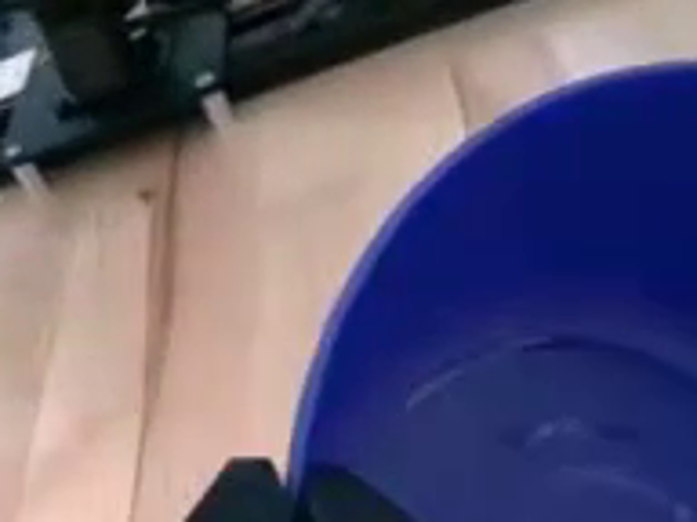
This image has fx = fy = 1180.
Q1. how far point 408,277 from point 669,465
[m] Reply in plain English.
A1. The distance of point 408,277 from point 669,465 is about 0.046 m.

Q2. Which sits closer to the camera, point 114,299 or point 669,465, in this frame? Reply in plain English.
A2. From the camera's viewpoint, the closer of point 114,299 and point 669,465 is point 669,465.

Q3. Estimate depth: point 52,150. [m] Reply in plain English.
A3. Relative to the camera, point 52,150 sits at a depth of 0.604 m.

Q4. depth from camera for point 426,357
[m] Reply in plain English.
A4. Looking through the camera, point 426,357 is about 0.143 m away.

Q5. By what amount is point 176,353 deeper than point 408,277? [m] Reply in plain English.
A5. The additional distance from the camera to point 176,353, beyond point 408,277, is 0.324 m.

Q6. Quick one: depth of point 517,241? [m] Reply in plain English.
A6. The distance from the camera to point 517,241 is 0.143 m.

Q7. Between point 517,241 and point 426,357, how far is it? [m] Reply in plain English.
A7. The 3D distance between point 426,357 and point 517,241 comes to 0.017 m.

